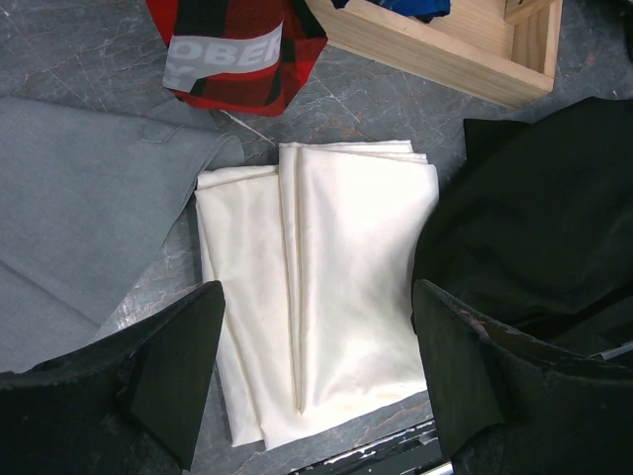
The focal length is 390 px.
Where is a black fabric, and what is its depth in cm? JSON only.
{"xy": [526, 237], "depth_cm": 36.8}
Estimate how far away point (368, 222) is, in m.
0.352
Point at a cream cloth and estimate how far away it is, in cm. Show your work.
Position in the image: (309, 242)
Opposite edges: (313, 148), (337, 424)
Span in the image = √((337 - 313)² + (424 - 148)²) = 277 px
True span ≈ 24.3 cm
Depth = focal length · true span / span in the image = 390 · 24.3 / 277 = 34.2 cm
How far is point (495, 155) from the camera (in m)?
0.378
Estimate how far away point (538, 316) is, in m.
0.385
